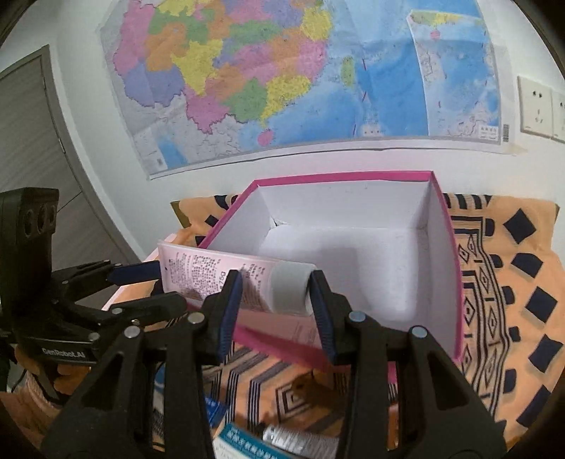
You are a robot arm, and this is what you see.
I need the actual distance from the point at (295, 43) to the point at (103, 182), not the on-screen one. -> My estimate is 49.9 in.
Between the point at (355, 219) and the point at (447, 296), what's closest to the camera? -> The point at (447, 296), it seems.
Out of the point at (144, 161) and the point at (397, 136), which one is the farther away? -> The point at (144, 161), by depth.
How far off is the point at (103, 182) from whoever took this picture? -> The depth is 38.4 in.
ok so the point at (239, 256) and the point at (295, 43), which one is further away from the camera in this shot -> The point at (295, 43), it's more distant.
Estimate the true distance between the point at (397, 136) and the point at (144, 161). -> Roughly 27.9 in in a straight line.
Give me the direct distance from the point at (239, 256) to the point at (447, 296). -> Straight line: 7.2 in.
